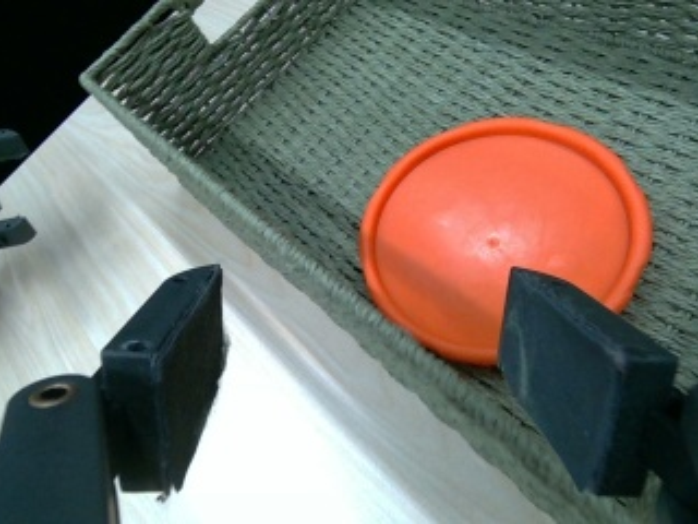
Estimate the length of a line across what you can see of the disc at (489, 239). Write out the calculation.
Real size: about 14.8 cm
Edges: (369, 291), (634, 178)
Size in pixels = sqrt((634 - 369)^2 + (291 - 178)^2) = 288 px
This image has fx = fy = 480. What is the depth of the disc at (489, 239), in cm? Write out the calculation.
Depth = focal length * real size / size in pixels = 480 * 14.8 / 288 = 24.7 cm
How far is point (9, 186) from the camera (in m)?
0.532
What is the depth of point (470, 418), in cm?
14.1
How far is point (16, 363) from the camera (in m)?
0.400
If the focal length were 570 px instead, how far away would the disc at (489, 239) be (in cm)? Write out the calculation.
Depth = focal length * real size / size in pixels = 570 * 14.8 / 288 = 29.3 cm
